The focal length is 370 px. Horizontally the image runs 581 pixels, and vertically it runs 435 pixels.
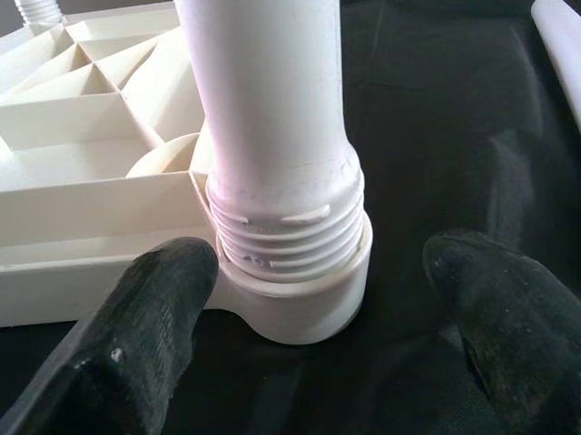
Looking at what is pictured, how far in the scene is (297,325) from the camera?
4.60 inches

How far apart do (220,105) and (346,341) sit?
88 mm

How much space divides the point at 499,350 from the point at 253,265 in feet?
0.204

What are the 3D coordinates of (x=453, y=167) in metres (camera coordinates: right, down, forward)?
(0.088, -0.024, 0.197)

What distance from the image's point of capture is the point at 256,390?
0.116 meters

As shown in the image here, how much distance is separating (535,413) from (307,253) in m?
0.057

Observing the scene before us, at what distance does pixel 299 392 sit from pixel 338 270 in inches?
1.63

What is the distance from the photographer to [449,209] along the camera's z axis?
172 millimetres

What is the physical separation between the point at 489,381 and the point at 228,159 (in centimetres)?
7.4

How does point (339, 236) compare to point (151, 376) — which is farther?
point (339, 236)

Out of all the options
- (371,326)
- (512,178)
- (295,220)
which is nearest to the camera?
(295,220)

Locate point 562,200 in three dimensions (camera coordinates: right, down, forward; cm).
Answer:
(13.1, -0.6, 17.6)

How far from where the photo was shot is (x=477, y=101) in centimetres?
25.7

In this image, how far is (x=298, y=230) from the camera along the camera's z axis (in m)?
0.094

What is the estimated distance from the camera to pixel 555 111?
0.239 metres

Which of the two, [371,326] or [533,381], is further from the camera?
[371,326]

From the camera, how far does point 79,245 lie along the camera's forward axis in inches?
6.54

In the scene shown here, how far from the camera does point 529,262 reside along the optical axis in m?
0.070

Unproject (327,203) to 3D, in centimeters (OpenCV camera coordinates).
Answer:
(0.9, -0.2, 9.4)

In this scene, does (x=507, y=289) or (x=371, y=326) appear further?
(x=371, y=326)

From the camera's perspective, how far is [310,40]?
0.071 m

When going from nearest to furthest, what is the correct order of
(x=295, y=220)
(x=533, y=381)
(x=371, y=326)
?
(x=533, y=381) < (x=295, y=220) < (x=371, y=326)
